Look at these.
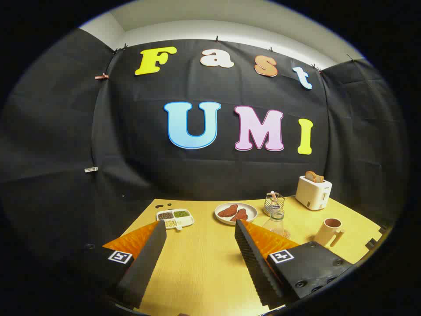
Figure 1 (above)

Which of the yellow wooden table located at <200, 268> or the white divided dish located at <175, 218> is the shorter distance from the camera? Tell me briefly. The yellow wooden table, it seems.
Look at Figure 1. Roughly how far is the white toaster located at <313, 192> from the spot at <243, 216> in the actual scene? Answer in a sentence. It comes to 0.407 m.
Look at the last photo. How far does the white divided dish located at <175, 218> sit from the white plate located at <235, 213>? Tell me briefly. Estimated: 0.280 m.
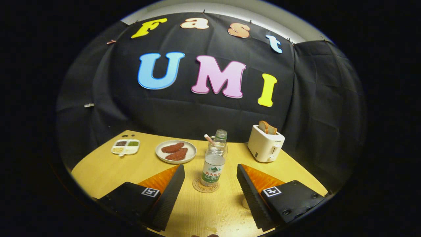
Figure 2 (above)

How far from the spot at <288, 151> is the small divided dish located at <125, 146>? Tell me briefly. Best guess: 1.329 m.
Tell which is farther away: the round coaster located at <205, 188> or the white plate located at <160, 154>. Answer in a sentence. The white plate is further.
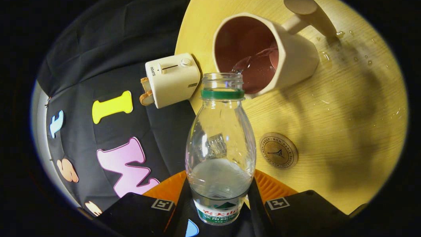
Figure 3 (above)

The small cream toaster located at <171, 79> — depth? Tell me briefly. Roughly 0.349 m.
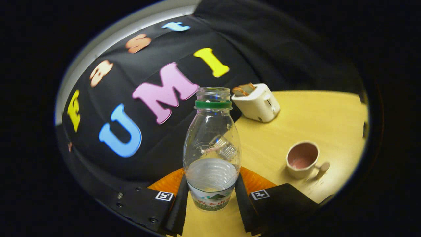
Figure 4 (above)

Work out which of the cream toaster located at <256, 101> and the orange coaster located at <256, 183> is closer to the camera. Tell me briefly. Looks like the orange coaster.
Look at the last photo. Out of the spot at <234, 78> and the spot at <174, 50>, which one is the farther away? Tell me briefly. The spot at <234, 78>.
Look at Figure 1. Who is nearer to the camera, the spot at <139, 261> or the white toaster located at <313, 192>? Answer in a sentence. Pretty sure it's the spot at <139, 261>.
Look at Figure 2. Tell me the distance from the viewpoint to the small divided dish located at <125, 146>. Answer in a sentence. The depth is 0.392 m.
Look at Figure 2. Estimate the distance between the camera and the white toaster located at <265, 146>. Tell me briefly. Depth: 0.445 m.
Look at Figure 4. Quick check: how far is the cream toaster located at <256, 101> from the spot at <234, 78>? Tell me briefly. ~0.469 m
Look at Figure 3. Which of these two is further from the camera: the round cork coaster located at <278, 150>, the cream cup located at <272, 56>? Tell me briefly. Probably the round cork coaster.
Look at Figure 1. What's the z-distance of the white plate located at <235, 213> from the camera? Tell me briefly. 0.628 m.
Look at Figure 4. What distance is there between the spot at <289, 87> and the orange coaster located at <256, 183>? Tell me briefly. Around 1.062 m.
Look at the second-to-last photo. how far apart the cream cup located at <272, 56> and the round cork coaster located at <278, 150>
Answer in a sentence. My estimate is 0.209 m.
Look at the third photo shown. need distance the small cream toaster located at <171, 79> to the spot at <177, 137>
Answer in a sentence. My estimate is 0.370 m.
